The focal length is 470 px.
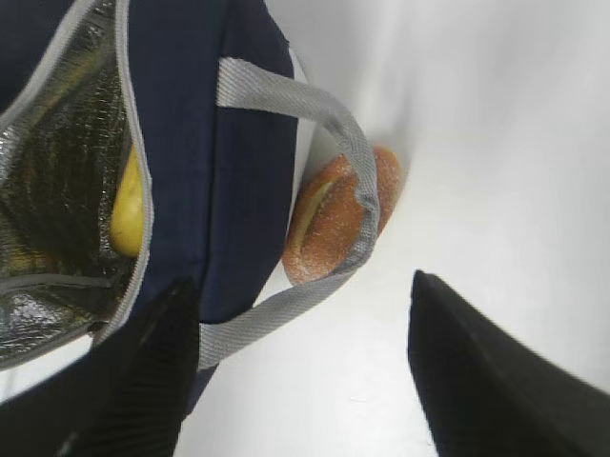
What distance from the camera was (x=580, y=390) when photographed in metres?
0.071

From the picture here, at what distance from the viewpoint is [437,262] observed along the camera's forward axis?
0.334 meters

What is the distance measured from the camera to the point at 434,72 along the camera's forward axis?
13.26 inches

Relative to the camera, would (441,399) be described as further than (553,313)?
No

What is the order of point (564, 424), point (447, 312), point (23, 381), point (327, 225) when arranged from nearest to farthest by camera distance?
point (564, 424), point (447, 312), point (327, 225), point (23, 381)

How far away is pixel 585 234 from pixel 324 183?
17.3cm

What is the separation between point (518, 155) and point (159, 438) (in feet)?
0.973

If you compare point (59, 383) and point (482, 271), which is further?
point (482, 271)

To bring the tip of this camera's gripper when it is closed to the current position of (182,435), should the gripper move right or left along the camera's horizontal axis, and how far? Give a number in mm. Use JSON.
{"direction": "left", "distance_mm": 103}

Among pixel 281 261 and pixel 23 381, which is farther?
pixel 23 381

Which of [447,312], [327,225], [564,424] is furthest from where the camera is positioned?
[327,225]

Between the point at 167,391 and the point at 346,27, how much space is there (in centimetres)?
31.9

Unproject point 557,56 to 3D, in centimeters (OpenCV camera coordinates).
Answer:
(16.6, -10.3, 31.3)

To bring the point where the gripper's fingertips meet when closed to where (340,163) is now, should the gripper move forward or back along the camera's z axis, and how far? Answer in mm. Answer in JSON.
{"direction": "forward", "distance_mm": 183}

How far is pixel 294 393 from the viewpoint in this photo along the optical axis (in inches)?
14.42

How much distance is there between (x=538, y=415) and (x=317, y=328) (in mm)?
305

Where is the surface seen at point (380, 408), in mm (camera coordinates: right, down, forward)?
(54, 146, 346)

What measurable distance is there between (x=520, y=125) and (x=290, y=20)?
18.9 cm

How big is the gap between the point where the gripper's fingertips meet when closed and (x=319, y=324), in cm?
24.7

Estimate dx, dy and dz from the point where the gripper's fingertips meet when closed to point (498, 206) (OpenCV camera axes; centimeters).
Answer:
(13.3, -2.9, 20.1)

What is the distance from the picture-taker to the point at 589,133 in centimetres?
30.7

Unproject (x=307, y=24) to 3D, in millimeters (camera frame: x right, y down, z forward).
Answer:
(0, -145, 364)

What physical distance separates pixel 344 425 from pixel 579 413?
319 mm

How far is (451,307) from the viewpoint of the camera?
9.9cm

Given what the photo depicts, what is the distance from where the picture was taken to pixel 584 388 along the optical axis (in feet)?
0.236

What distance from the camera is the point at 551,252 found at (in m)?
0.313

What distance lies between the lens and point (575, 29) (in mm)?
310
